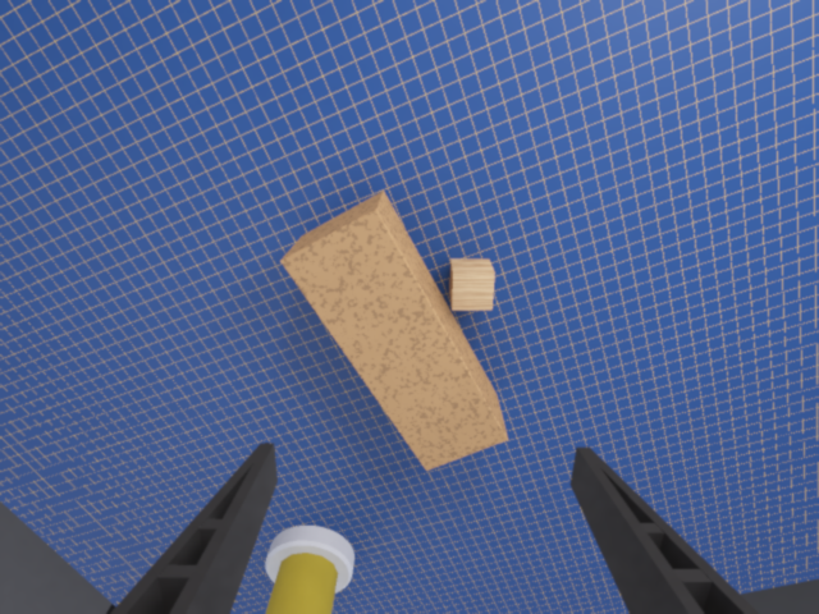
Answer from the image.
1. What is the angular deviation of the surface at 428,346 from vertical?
90°
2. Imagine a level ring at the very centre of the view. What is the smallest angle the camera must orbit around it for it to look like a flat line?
65°
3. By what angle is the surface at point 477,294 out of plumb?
90°
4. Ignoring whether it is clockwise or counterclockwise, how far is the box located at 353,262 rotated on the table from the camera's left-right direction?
62°
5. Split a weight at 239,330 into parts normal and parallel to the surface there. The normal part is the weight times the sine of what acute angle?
90°
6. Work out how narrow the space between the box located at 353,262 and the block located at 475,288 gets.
6mm
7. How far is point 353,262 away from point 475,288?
88mm
